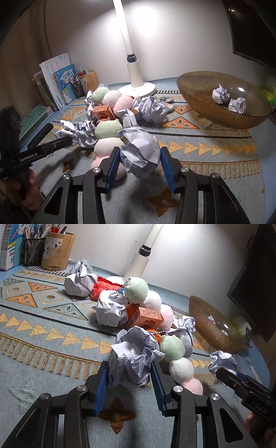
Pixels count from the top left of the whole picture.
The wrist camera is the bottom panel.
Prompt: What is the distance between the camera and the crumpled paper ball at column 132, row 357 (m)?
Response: It's about 0.112 meters away.

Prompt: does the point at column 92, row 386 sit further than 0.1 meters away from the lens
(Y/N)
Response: N.

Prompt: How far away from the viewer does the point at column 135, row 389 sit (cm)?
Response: Maybe 15.2 centimeters.

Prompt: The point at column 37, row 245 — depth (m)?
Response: I'd say 0.223 meters.

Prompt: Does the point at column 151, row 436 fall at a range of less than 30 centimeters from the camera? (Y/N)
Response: Y.

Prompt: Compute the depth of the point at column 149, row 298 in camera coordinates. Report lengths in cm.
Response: About 20.6 centimeters from the camera.

